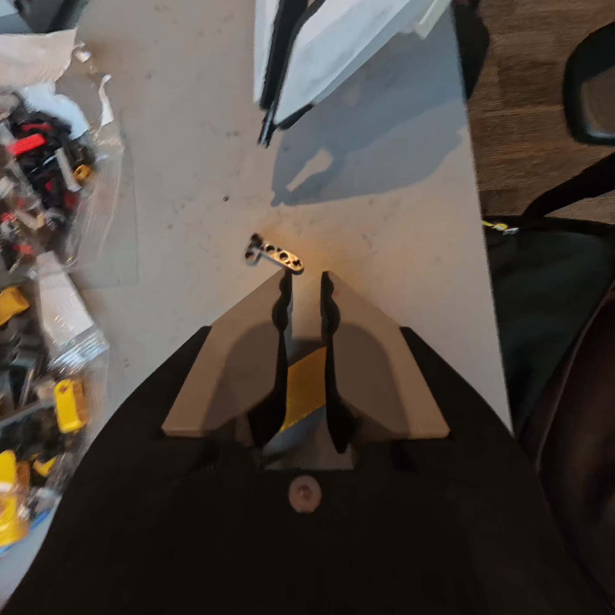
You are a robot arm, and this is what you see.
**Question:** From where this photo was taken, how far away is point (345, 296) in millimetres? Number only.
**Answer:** 110

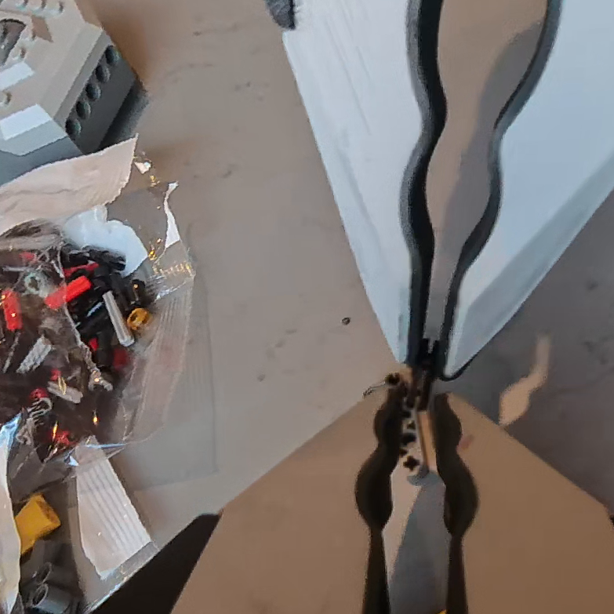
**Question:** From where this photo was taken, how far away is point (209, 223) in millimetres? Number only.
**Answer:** 258

